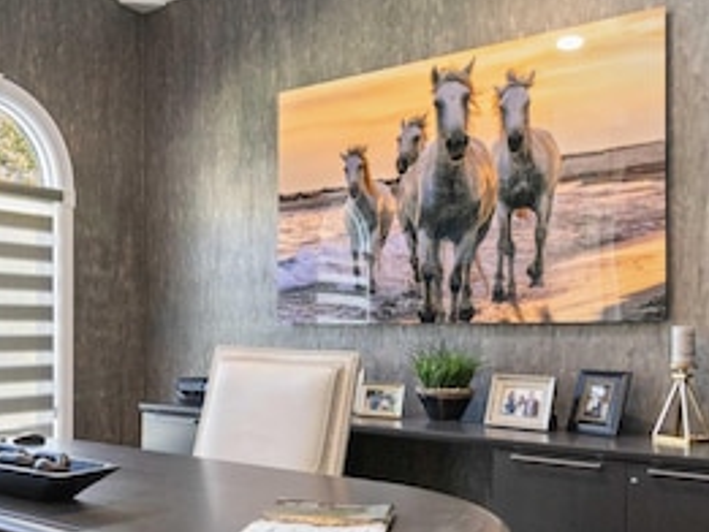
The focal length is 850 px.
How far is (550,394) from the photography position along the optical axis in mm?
3430

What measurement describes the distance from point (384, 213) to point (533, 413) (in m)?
1.17

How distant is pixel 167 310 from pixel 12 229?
3.21 feet

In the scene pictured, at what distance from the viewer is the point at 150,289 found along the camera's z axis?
4.90 meters

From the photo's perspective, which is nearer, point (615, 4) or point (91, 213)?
point (615, 4)

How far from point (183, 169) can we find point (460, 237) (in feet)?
5.85

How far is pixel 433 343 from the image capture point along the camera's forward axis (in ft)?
12.7

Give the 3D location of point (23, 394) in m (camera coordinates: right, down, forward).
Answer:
(-1.73, 0.67, 4.23)

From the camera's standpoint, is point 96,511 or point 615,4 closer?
point 96,511

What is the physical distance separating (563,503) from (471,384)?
2.69 feet

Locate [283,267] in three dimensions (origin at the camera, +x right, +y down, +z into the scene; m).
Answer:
(-0.37, 0.02, 4.32)

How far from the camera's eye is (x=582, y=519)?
2908 millimetres

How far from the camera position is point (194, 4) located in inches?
191

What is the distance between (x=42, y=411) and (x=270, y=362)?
2.25 meters

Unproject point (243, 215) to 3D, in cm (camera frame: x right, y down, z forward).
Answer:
(-60, -25, 454)

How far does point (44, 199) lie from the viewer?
14.4 feet

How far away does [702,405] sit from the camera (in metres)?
3.23

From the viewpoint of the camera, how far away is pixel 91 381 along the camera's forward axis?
4.55 m

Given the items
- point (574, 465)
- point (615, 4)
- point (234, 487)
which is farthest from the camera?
point (615, 4)

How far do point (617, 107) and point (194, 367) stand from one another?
248 cm

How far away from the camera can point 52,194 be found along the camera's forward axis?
442 cm

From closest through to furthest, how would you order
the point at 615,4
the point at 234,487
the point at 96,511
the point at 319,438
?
the point at 96,511
the point at 234,487
the point at 319,438
the point at 615,4

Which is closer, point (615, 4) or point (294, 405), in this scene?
point (294, 405)
